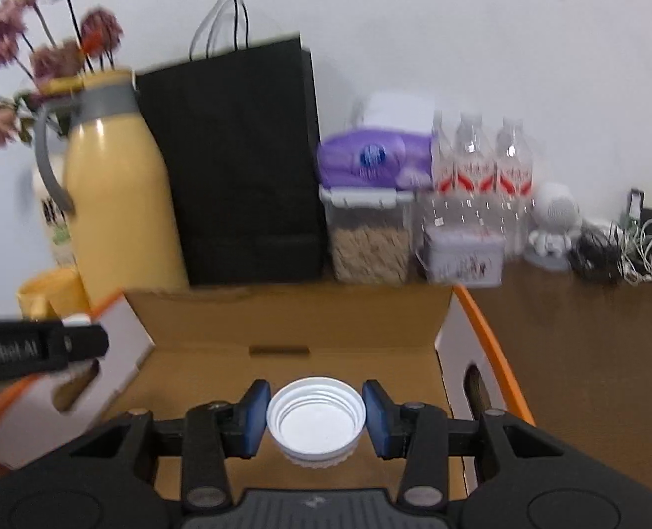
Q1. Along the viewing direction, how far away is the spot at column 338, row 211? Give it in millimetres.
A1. 454 mm.

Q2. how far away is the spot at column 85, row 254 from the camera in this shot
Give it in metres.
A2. 0.362 m.

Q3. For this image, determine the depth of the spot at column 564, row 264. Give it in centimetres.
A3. 50.9 cm.

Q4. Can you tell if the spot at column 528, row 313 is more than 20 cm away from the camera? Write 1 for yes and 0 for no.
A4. 1

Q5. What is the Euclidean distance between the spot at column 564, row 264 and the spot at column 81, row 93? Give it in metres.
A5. 0.712 m.

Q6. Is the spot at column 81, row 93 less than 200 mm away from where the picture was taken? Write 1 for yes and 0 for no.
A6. 0

